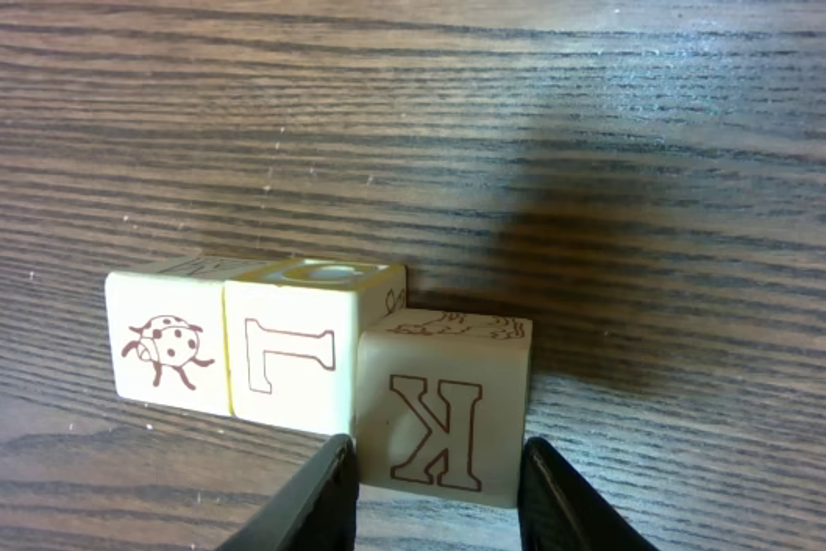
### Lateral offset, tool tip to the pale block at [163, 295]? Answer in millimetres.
57 left

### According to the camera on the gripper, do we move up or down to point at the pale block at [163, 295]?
up

